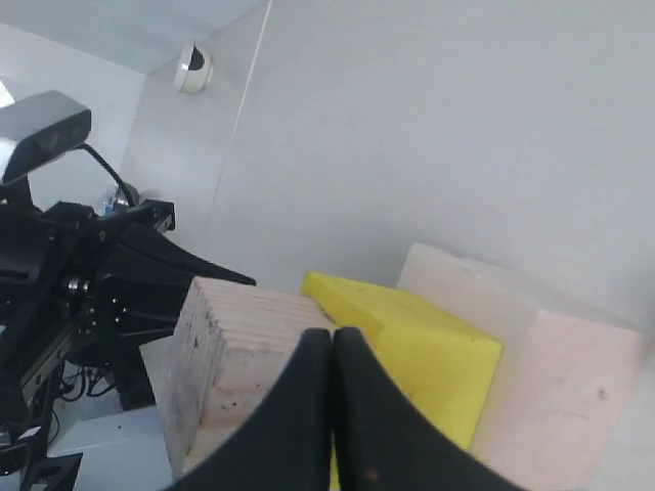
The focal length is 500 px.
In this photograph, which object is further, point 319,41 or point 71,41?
point 71,41

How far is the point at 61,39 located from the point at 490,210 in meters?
1.951

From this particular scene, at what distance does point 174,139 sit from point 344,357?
1.233m

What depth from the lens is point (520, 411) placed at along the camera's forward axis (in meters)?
0.198

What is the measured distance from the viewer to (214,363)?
5.92 inches

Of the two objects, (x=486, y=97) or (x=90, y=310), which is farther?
(x=486, y=97)

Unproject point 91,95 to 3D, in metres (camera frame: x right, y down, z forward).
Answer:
(-0.925, -0.516, 2.013)

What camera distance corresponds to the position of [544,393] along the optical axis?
20.2 cm

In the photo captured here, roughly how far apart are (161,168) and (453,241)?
110.5 centimetres

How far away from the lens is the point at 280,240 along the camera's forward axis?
584 mm

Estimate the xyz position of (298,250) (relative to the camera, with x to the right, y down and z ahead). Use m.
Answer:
(-0.029, 0.026, 0.542)

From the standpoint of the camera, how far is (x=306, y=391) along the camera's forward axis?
0.087 m

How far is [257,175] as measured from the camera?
697mm

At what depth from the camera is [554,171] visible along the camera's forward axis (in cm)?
29.3

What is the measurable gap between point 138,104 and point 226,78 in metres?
1.202

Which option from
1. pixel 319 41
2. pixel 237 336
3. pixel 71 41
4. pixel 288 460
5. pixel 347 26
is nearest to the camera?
pixel 288 460

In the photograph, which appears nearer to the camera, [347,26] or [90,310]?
[90,310]

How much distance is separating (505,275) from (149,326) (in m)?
0.196

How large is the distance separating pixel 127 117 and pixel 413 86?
6.255 feet

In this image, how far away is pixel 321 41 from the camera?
2.031ft

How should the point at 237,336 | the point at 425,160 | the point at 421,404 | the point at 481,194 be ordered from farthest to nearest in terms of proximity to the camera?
the point at 425,160 → the point at 481,194 → the point at 421,404 → the point at 237,336

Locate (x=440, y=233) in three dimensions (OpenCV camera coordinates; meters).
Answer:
(0.082, 0.006, 0.361)

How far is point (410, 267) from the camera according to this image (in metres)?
0.254
